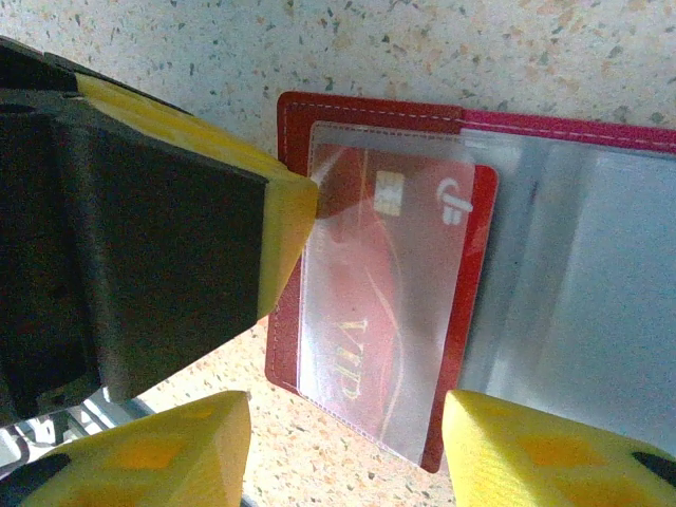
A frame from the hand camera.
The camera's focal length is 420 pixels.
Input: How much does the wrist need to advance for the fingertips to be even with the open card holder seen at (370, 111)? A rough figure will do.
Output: 2 inches
